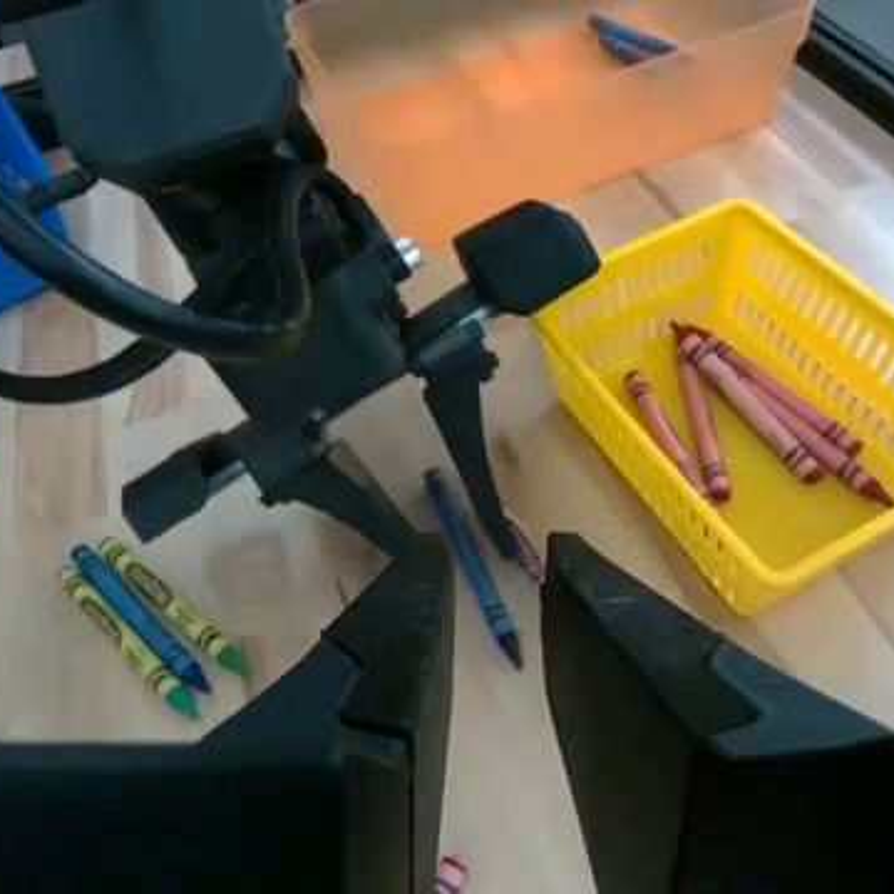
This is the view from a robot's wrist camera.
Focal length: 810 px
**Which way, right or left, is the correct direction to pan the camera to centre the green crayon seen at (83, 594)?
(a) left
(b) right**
a

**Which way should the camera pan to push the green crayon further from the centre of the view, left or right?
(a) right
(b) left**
a

